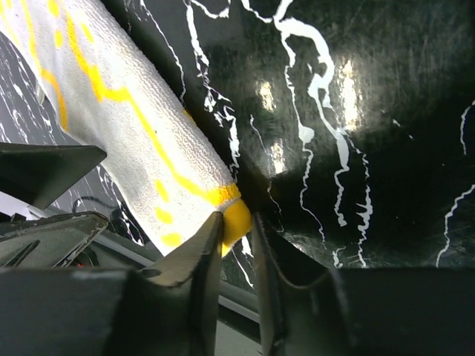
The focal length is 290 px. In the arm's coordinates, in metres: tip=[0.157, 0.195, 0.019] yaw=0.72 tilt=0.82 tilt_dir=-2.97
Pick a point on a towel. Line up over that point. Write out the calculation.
Towel: pixel (113, 103)
Spot straight below the gripper: (237, 219)
Gap right in the picture ~ -0.107 m
Gap up in the picture ~ 0.045 m
Picture right, in the arm's axes = (cos(yaw), sin(yaw)) = (cos(0.72), sin(0.72)) = (0.752, 0.659)
Picture up, in the arm's axes = (-sin(yaw), cos(yaw)) = (-0.659, 0.752)
Move = gap right * picture right + gap up * picture up = -0.107 * (0.752, 0.659) + 0.045 * (-0.659, 0.752) = (-0.110, -0.037) m
Target = tip + move = (0.157, 0.195) + (-0.110, -0.037) = (0.047, 0.158) m
Distance to move = sqrt((-0.110)**2 + (-0.037)**2) = 0.116 m
Lined up before the move (within 0.02 m)? 0.116 >= 0.02, so no
